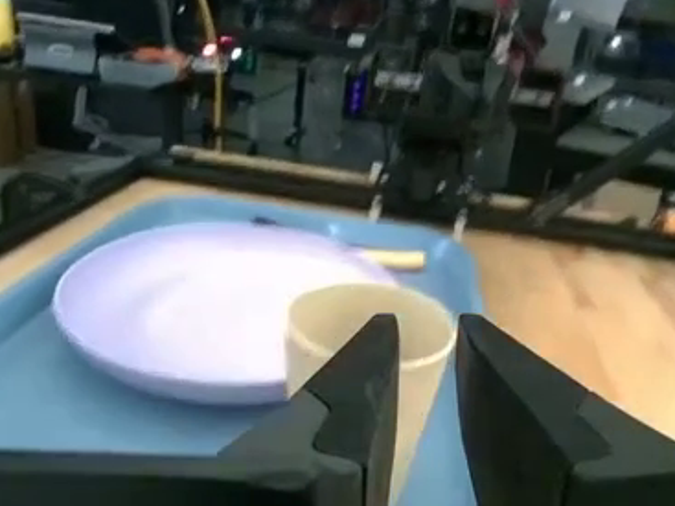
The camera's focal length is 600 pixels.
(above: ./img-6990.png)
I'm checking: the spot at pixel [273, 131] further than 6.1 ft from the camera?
yes
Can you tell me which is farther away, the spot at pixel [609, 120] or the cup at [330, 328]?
the spot at pixel [609, 120]
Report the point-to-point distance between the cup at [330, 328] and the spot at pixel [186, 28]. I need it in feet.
10.3 ft
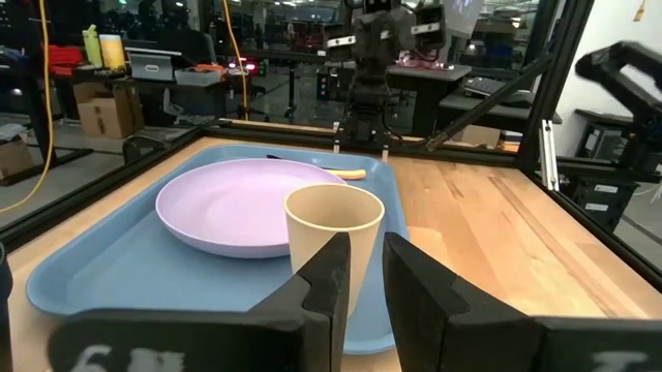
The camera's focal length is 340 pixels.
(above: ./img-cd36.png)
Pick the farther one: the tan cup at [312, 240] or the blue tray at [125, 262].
the blue tray
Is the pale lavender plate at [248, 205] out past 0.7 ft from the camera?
yes
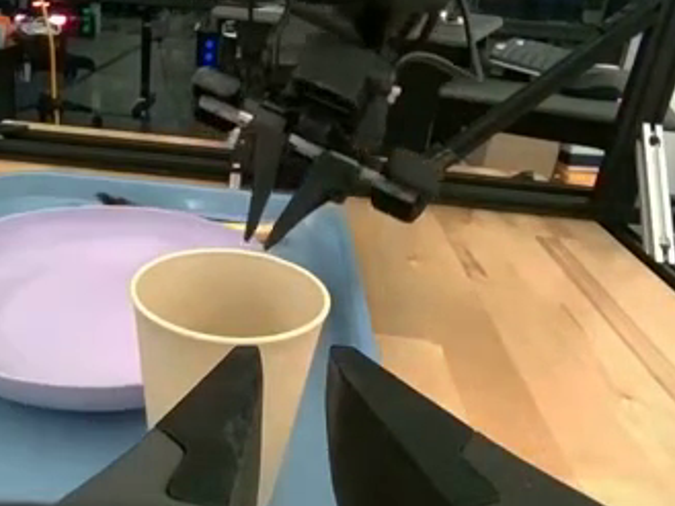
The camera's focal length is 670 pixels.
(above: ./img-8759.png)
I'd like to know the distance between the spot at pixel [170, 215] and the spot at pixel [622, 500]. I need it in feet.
1.2 ft
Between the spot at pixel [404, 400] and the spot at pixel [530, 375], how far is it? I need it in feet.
1.4 ft
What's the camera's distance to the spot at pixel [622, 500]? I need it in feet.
1.2 ft
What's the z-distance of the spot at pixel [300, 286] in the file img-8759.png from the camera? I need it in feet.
1.0 ft
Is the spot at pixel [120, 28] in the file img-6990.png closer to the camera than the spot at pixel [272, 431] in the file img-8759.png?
no
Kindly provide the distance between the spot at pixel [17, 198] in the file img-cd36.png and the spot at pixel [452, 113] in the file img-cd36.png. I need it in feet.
10.6 ft
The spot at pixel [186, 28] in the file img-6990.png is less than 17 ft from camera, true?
yes
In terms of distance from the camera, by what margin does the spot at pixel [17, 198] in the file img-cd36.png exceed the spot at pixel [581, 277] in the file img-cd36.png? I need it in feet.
7.2 ft
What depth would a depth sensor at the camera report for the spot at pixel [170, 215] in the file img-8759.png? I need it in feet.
1.8 ft
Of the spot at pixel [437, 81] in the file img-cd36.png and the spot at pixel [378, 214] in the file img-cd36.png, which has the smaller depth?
the spot at pixel [378, 214] in the file img-cd36.png
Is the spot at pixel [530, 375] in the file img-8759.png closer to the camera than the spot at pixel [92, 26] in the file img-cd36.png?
yes
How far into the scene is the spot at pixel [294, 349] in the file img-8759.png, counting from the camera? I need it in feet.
0.9 ft
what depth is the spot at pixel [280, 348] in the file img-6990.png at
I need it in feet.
1.5 ft
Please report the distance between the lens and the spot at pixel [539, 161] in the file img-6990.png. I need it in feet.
4.0 ft
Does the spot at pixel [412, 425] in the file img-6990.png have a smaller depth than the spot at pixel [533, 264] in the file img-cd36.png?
yes
